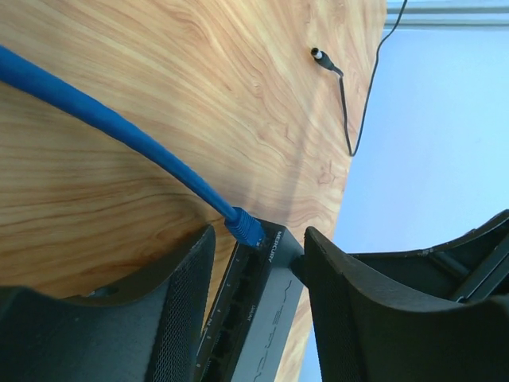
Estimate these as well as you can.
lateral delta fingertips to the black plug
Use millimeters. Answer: right: 43 millimetres
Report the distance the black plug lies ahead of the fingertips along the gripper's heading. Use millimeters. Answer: around 140 millimetres
